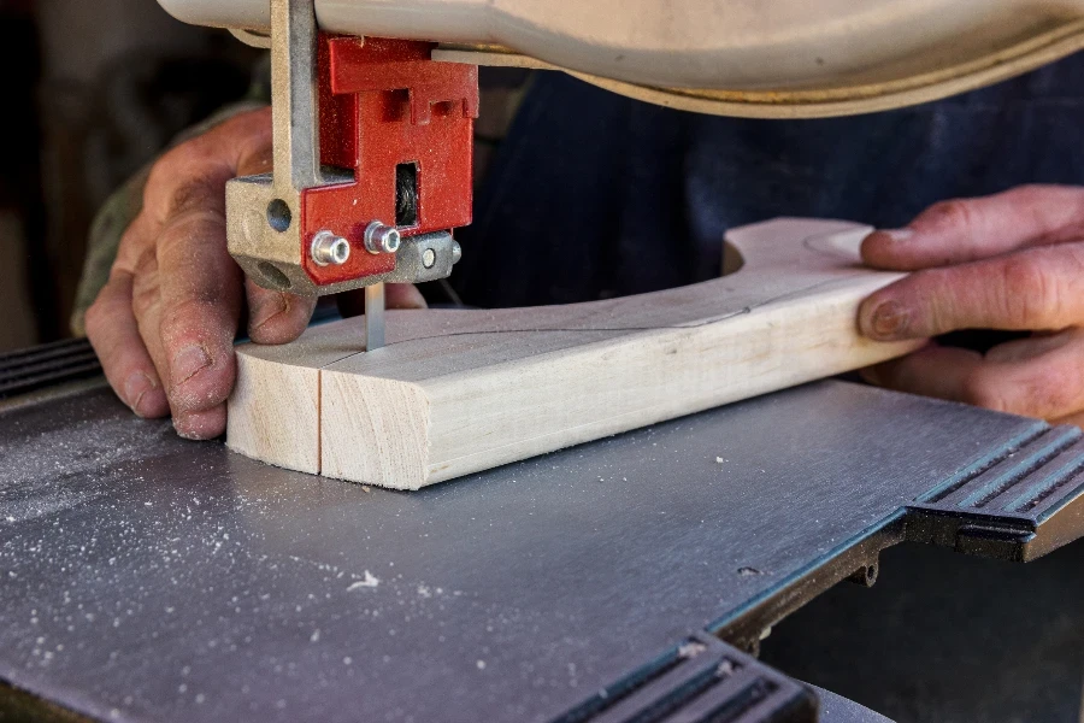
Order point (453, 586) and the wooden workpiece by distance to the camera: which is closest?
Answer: point (453, 586)
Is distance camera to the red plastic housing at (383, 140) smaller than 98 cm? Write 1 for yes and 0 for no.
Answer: 1
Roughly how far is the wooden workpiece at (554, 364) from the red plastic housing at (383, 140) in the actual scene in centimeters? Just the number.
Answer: 10.3
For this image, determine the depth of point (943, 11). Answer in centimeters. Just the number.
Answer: 47.5
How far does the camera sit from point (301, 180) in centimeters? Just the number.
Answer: 55.6
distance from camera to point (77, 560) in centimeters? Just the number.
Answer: 54.1
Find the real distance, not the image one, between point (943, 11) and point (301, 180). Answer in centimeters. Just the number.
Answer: 20.2
